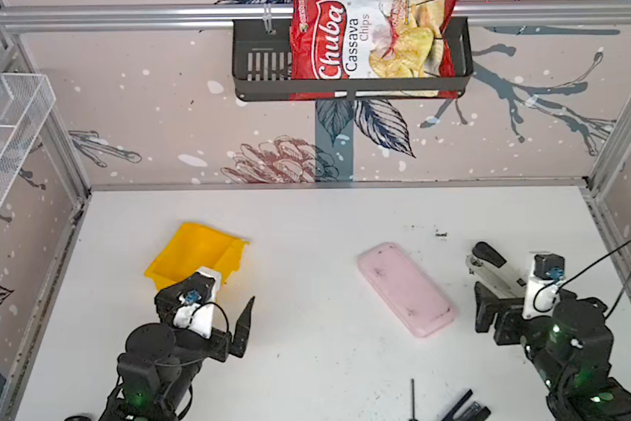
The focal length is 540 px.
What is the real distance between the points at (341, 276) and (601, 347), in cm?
52.8
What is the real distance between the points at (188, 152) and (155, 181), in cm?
12.4
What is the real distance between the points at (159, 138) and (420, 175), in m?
0.592
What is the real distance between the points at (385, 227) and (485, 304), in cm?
40.9
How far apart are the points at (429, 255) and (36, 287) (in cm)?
81.5
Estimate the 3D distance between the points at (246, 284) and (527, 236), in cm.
60.2
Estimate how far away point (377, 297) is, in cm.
103.7
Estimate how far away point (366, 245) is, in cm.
110.9
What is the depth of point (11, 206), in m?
1.012
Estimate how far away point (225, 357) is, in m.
0.758
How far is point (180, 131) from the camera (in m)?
1.170
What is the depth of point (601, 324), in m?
0.632
